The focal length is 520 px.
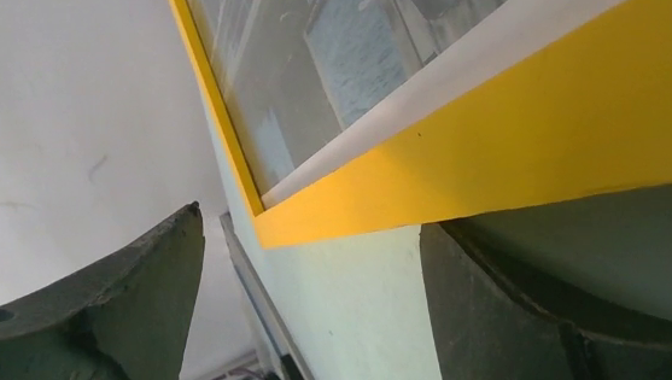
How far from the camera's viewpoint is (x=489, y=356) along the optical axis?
0.310ft

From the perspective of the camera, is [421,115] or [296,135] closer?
[421,115]

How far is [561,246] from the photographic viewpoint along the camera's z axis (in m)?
0.11

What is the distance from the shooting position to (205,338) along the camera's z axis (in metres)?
0.77

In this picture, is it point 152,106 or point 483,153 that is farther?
point 152,106

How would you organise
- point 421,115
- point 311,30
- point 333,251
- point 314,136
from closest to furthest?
1. point 421,115
2. point 311,30
3. point 314,136
4. point 333,251

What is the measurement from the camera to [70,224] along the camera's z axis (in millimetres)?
573

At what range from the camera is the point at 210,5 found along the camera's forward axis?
0.28m

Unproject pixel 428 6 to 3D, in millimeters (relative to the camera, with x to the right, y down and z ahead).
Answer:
(20, -40, 113)

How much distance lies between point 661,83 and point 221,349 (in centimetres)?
80.4

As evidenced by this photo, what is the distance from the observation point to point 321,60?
0.17 meters

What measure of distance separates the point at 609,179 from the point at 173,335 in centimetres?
9.2

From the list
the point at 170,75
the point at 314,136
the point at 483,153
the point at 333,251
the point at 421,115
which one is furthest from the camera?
the point at 170,75

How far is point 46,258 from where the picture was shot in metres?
0.58

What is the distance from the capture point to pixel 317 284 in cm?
30.4

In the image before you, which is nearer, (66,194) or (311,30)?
(311,30)

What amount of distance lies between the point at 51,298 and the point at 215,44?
0.24 metres

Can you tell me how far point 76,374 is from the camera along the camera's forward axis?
69mm

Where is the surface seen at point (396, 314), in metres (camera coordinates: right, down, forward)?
(0.023, 0.048, 0.205)

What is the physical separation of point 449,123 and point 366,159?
1.61 inches

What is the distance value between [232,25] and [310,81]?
9.1cm

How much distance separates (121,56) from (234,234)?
0.23 meters

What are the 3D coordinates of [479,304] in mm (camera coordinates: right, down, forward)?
(27, 21, 100)
